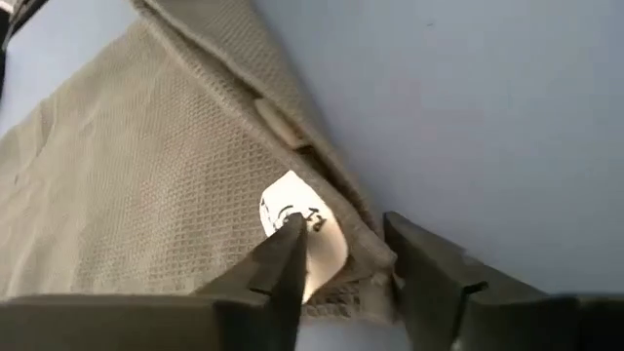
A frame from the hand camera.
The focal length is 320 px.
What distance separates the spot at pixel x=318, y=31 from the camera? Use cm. Roughly 14.8 cm
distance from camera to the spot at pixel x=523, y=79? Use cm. Roughly 9.7 cm
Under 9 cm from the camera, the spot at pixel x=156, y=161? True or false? False
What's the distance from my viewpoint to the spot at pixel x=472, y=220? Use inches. Roughly 3.6 in
